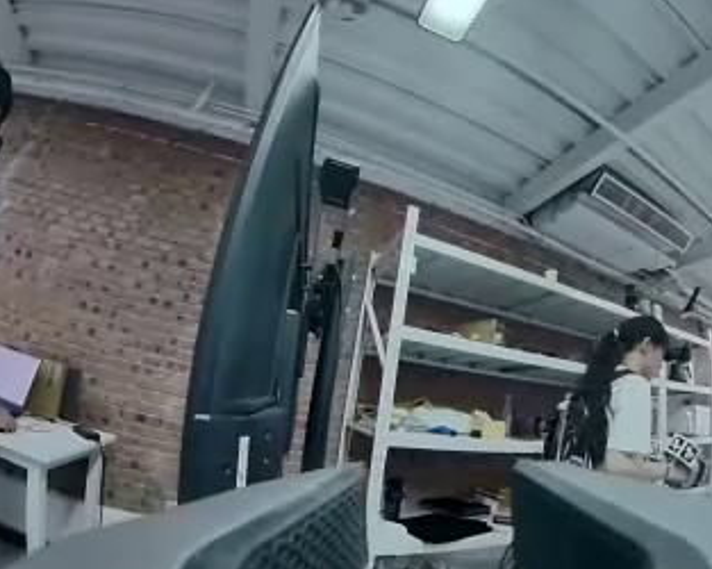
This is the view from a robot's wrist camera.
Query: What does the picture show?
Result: A tilted view of a workshop-like room with a brick wall, a large dark screen seen from the side, white shelves holding assorted items, and a person in a black cap on the right.
Query: What's the depth to the spot at <535, 26>? [m] Round it.
Result: 1.3
Query: Please report the distance between the lens and the white shelf rack seen at <462, 349>. [m] Round it.
Result: 1.4
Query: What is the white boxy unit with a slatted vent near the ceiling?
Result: An air conditioner
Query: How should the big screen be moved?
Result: Hold it by its frame or stand with both hands, keep it upright, and avoid pressing on the display.
Query: Estimate depth: the spot at <353, 96>. [m] Round it.
Result: 2.0
Query: distance camera the spot at <260, 83>
[m] Round it.
Result: 1.9
